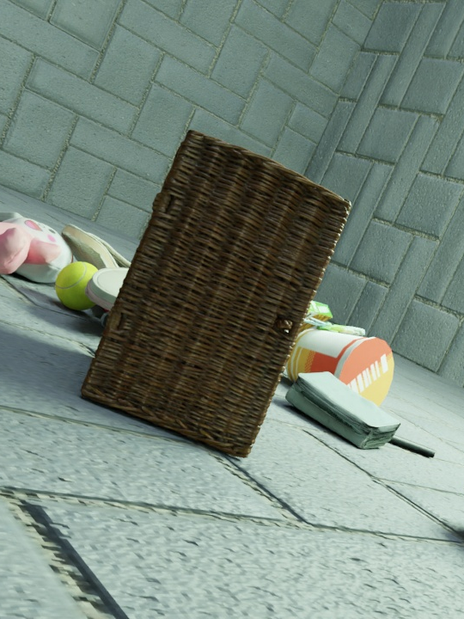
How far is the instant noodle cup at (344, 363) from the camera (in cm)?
120.8
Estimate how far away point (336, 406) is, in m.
1.002
